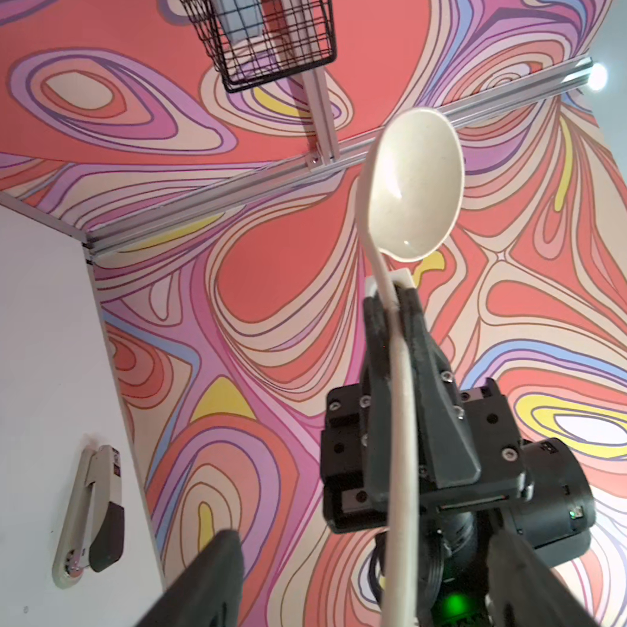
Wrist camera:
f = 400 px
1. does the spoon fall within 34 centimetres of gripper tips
yep
